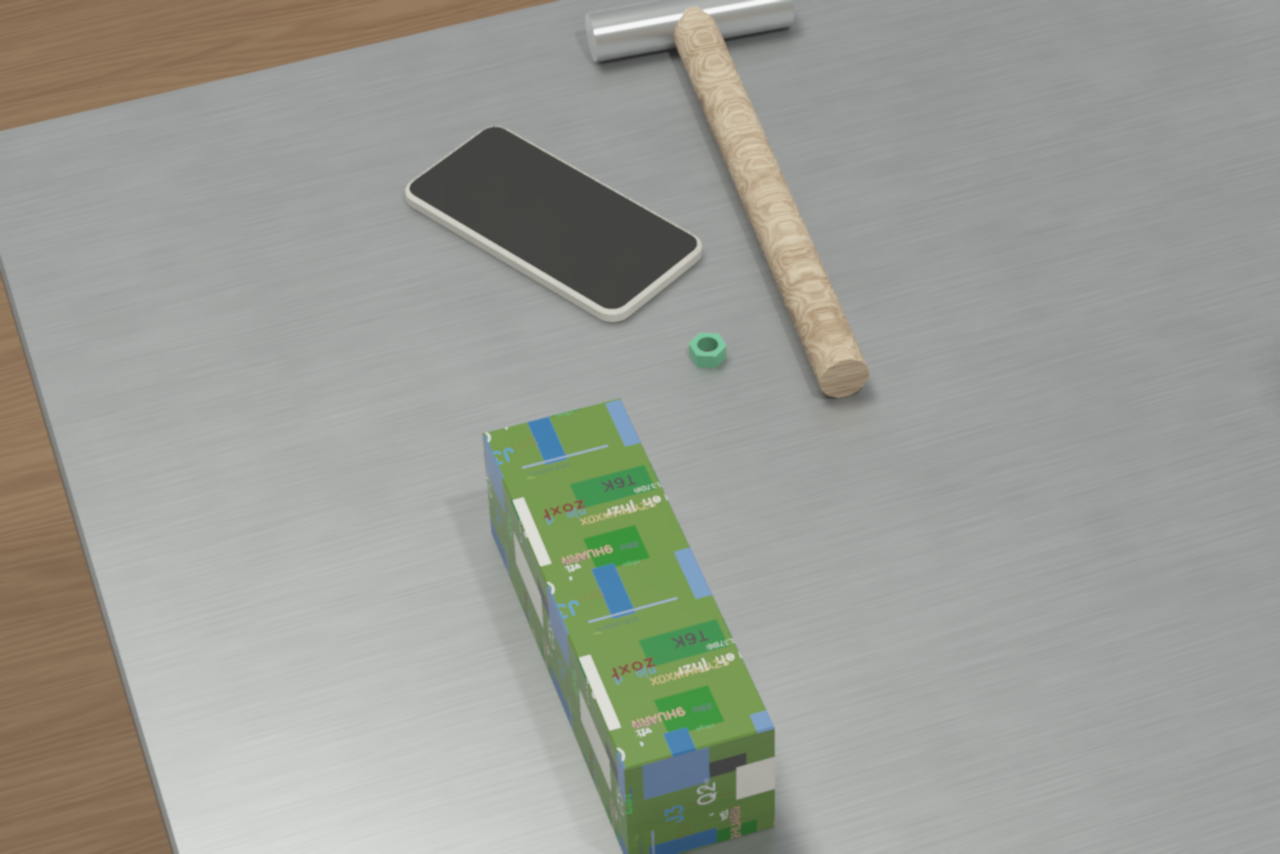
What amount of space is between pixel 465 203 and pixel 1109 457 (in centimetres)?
36.1

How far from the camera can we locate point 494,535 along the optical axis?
1456 mm

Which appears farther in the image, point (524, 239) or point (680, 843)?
point (524, 239)

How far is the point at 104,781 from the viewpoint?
2440mm

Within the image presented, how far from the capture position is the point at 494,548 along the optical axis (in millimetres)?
1457

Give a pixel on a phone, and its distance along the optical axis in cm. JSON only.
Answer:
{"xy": [554, 223], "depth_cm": 160.2}

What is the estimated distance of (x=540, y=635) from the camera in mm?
1399

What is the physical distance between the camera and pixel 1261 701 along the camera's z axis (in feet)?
4.531

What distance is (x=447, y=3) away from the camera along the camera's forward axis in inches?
122.48

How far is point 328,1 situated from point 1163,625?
1861 millimetres

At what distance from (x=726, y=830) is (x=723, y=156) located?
43.0cm

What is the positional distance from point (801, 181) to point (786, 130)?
4.2 cm

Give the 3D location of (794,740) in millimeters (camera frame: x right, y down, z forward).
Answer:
(67, 137, 1373)

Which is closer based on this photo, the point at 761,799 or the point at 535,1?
the point at 761,799

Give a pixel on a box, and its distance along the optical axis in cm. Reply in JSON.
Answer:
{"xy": [630, 633], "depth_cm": 132.9}

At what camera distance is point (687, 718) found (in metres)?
1.296

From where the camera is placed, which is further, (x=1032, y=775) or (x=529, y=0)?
(x=529, y=0)

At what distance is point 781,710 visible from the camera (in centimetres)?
138.5

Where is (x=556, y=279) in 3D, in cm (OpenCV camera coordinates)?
(-4.2, -7.4, 157.2)
